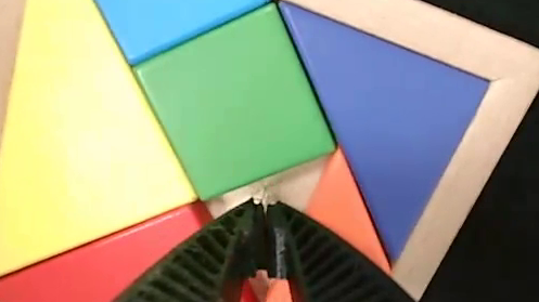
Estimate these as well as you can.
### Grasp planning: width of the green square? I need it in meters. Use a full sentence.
In reality, the green square is 0.036 meters wide.

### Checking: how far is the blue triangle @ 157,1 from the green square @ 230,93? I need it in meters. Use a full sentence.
The real-world distance between the blue triangle @ 157,1 and the green square @ 230,93 is approximately 0.026 meters.

